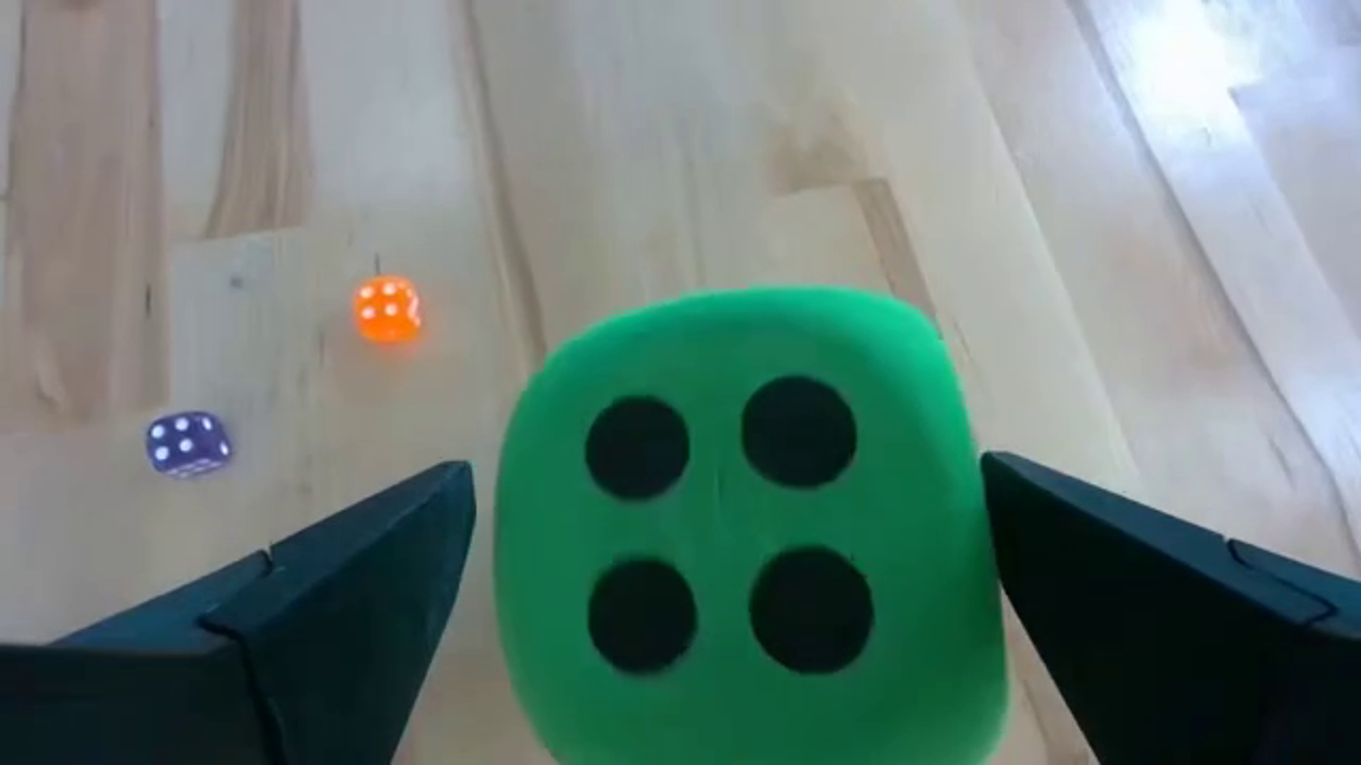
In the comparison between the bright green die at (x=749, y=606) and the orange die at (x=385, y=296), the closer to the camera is the bright green die.
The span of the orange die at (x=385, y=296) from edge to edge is 0.017 meters.
